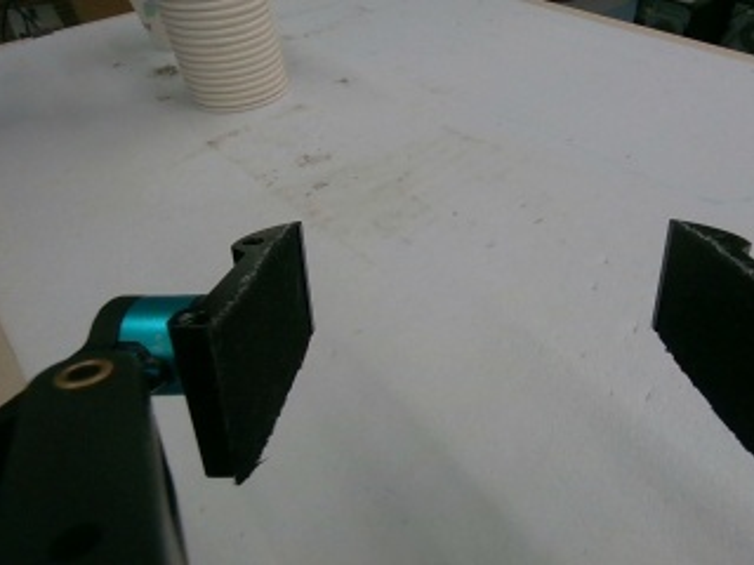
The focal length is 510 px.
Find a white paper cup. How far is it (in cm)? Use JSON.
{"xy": [222, 29], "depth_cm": 33.8}
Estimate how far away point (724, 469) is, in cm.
17.2
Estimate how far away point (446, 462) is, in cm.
17.6
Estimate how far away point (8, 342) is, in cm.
22.1
